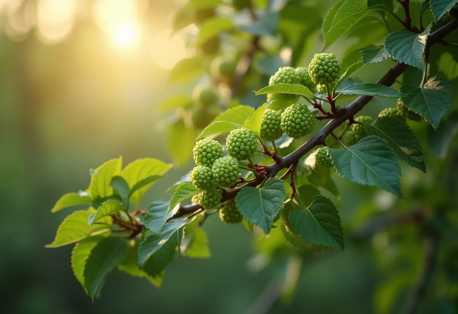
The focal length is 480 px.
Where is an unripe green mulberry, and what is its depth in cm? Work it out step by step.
Pixel: (297, 120)
Edges: (289, 136), (306, 104)
Apparent size = sqrt((306 - 289)^2 + (136 - 104)^2) = 36 px
Real size ≈ 1.7 cm
Distance = focal length * real size / apparent size = 480 * 1.7 / 36 = 22.7 cm
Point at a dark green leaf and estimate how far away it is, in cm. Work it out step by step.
Pixel: (262, 203)
Edges: (246, 219), (282, 182)
Apparent size = sqrt((282 - 246)^2 + (219 - 182)^2) = 52 px
Real size ≈ 2.2 cm
Distance = focal length * real size / apparent size = 480 * 2.2 / 52 = 20.3 cm
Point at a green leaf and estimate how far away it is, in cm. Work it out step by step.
Pixel: (369, 163)
Edges: (330, 149), (399, 176)
Apparent size = sqrt((399 - 330)^2 + (176 - 149)^2) = 74 px
Real size ≈ 3.1 cm
Distance = focal length * real size / apparent size = 480 * 3.1 / 74 = 20.1 cm
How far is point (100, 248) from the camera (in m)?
0.266
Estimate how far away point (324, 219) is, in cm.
22.1
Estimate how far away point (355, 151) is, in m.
0.209
